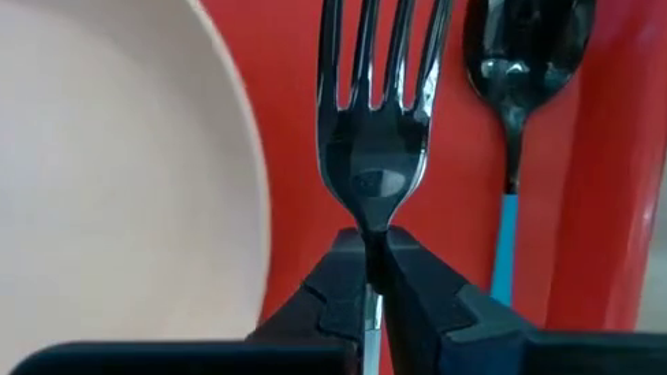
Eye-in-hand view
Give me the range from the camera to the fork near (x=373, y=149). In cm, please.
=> That's 10.4 centimetres.
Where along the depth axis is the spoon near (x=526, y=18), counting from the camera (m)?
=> 0.146 metres from the camera.
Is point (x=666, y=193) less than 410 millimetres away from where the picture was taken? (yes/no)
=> yes
